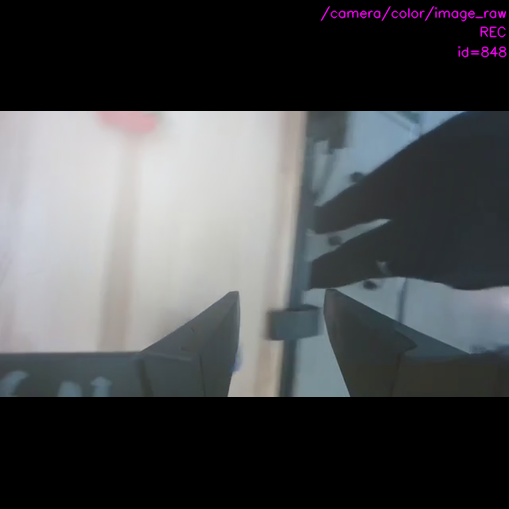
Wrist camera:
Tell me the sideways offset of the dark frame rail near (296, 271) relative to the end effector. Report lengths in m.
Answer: right: 0.025
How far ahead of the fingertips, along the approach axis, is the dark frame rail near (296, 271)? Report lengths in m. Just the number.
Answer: 0.121
